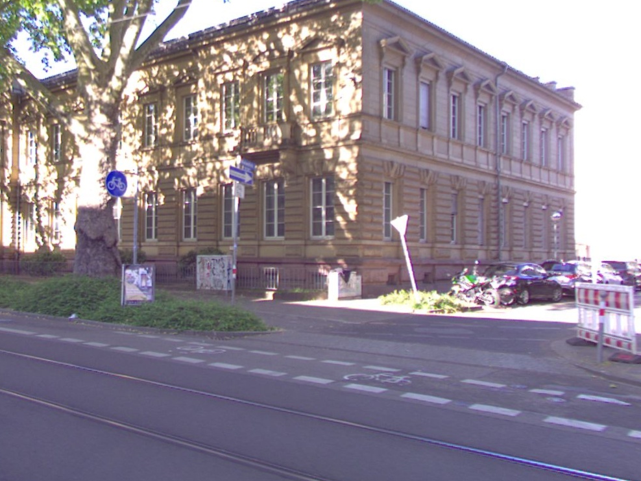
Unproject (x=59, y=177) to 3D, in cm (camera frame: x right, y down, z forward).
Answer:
(-1401, -332, 3307)

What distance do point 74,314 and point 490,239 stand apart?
880 inches

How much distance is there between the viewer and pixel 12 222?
34745 mm

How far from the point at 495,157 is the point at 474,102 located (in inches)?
124

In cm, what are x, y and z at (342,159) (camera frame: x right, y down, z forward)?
(72, -281, 2353)

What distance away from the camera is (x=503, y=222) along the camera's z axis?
34.2 m

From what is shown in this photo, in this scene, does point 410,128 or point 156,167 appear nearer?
point 410,128

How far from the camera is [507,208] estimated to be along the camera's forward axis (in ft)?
113

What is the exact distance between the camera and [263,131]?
24.6 m

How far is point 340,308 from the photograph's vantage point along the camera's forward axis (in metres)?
19.4

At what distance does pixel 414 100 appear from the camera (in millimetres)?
26412

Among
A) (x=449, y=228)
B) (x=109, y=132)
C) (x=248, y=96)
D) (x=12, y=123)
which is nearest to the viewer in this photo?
(x=109, y=132)

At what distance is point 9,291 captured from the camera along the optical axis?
1717 cm

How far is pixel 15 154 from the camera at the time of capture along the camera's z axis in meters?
35.0

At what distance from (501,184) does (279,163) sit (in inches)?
510

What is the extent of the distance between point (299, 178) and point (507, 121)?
14.4 m

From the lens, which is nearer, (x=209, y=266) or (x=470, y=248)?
(x=209, y=266)

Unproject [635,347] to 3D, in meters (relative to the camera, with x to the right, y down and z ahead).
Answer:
(4.54, 1.53, 10.68)

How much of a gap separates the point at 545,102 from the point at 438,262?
50.7 feet

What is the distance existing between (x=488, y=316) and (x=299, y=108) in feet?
32.5

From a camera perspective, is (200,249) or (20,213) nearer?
(200,249)

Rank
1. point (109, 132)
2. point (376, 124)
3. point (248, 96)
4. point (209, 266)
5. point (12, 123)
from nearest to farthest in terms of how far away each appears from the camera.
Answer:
1. point (109, 132)
2. point (209, 266)
3. point (376, 124)
4. point (248, 96)
5. point (12, 123)

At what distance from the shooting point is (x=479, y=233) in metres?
31.5
